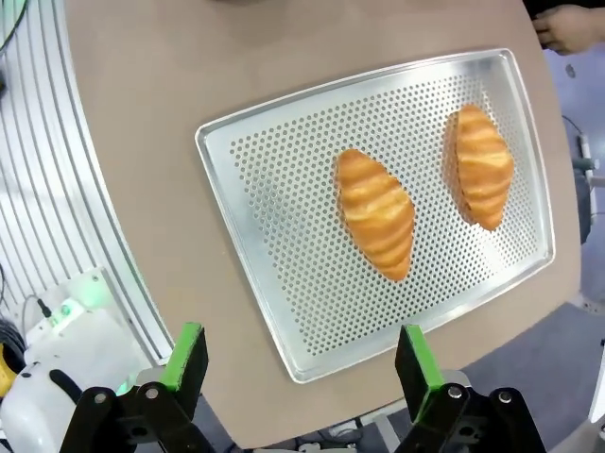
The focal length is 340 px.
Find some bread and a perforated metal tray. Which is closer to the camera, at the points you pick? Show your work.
Bread: at (376, 207), depth ≈ 31.8 cm
Perforated metal tray: at (333, 311), depth ≈ 37.8 cm
Comparison: 31.8 < 37.8
Closer: bread
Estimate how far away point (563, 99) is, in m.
1.306
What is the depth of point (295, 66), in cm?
32.6
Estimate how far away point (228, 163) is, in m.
0.335
